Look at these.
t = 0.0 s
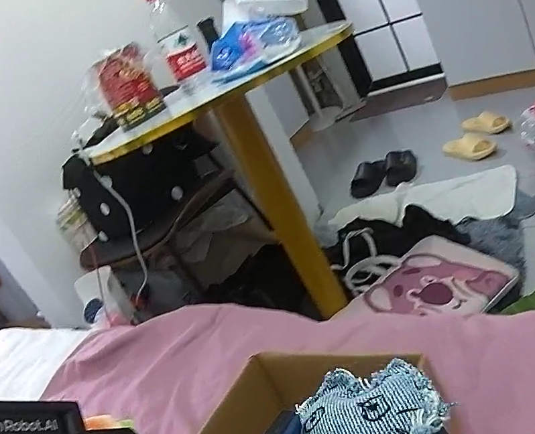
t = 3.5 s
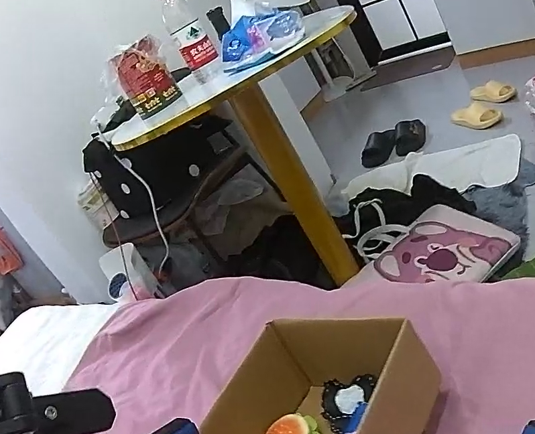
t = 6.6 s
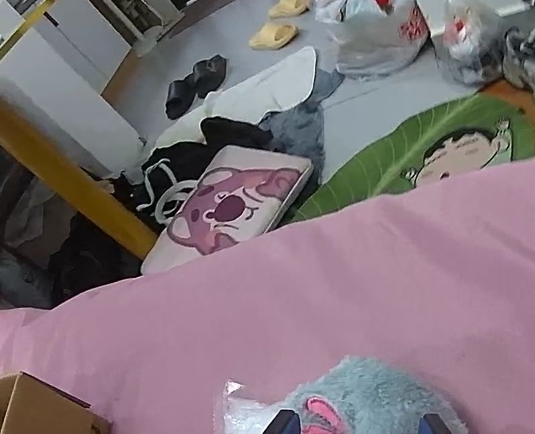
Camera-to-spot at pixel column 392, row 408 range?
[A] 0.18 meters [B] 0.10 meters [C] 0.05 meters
A
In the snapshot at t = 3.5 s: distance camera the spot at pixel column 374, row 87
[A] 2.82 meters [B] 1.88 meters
A
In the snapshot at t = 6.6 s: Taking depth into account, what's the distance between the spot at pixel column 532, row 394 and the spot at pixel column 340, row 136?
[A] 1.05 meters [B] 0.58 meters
A
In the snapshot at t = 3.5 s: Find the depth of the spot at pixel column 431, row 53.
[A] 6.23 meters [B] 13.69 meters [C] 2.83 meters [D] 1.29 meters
C
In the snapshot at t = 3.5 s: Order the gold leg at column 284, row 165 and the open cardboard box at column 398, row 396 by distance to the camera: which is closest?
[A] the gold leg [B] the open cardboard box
B
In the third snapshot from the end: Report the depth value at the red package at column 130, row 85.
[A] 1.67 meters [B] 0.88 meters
B
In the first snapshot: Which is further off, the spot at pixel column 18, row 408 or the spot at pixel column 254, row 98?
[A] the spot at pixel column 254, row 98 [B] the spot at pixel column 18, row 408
A
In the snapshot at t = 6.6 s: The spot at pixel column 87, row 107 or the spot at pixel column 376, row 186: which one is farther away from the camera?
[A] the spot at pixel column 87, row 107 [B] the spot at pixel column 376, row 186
A
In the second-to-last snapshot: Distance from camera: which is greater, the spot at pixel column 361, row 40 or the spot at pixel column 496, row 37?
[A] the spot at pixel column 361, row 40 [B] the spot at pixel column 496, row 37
A
